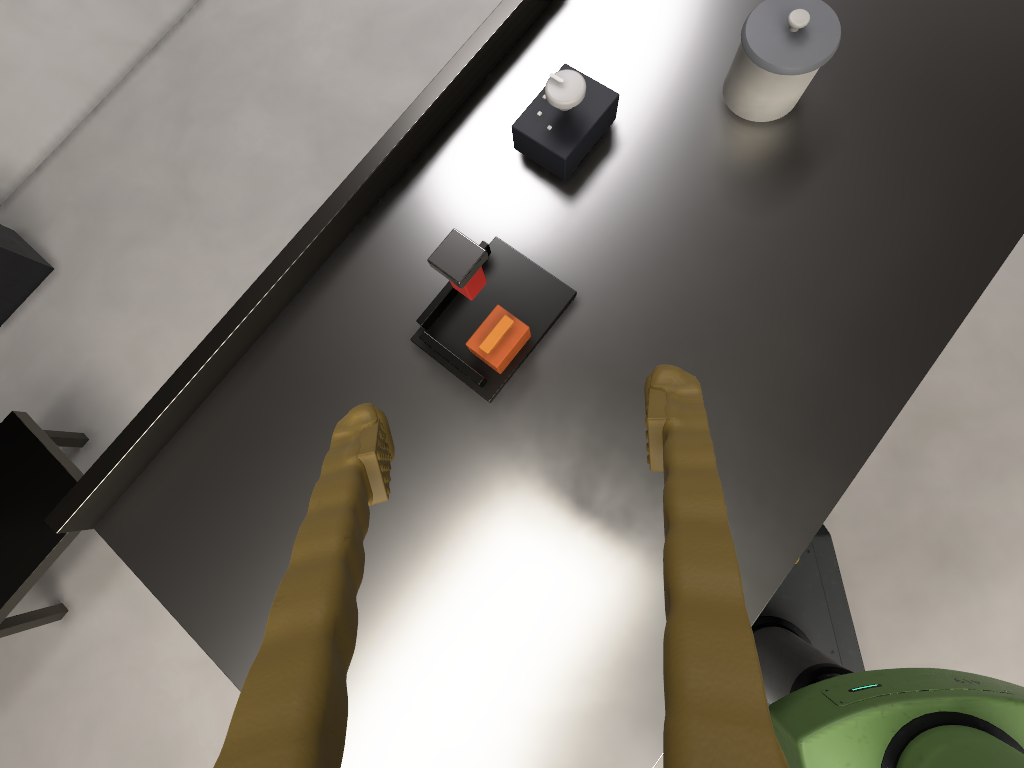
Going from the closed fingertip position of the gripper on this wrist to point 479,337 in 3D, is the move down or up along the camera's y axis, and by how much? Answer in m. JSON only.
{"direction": "up", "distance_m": 0.073}

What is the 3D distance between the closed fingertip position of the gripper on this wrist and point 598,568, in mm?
469

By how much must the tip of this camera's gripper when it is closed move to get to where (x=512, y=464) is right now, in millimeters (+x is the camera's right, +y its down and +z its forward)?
(-1, 98, 433)

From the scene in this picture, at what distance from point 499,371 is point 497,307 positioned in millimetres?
86

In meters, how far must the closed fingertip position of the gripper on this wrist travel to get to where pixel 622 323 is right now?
0.49

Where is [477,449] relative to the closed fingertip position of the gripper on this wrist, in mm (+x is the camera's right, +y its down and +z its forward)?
(-49, 79, 442)

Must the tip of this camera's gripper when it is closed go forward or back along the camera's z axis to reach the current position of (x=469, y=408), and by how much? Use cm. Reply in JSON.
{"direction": "forward", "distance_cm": 45.4}

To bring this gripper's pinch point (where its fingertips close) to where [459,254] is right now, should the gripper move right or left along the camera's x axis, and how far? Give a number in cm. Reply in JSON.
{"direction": "left", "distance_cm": 5.1}

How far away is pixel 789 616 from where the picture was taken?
112.0cm

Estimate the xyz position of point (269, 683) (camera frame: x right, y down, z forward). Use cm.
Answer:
(-3.6, 4.5, 6.7)

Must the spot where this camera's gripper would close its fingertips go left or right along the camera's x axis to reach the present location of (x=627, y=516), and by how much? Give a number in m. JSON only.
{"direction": "right", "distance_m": 0.148}

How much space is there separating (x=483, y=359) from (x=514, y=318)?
0.07 metres

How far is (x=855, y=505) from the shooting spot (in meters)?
1.37

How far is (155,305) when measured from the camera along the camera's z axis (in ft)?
5.75

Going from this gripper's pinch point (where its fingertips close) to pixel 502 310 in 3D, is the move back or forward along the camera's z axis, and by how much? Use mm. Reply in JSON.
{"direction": "forward", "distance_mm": 421}

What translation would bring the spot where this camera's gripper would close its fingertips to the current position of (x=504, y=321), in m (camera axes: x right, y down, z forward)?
(-0.011, -0.093, 0.410)

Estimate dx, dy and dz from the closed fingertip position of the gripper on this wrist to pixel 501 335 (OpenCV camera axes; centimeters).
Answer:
(-1.5, -7.4, 40.7)

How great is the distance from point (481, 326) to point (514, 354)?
2.34 inches

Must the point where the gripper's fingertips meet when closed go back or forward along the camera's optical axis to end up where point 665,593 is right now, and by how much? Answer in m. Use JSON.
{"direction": "back", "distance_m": 0.095}

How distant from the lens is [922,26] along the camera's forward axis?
668 mm
